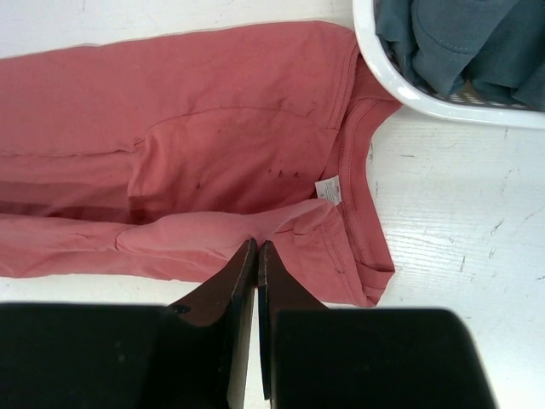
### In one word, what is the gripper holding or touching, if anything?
Fabric

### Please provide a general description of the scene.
A folded or bunched reddish garment lies on a scuffed white surface, with the dark jaws of a gripper positioned at its lower edge. A white container holding dark bluish-grey fabric is partly visible in the upper right corner.

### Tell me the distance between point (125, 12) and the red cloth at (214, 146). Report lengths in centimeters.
15.5 cm

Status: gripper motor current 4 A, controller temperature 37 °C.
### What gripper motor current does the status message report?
The reported gripper motor current is 4 A.

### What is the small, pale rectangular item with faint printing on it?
A garment label

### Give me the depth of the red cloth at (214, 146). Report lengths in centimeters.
31.6 cm

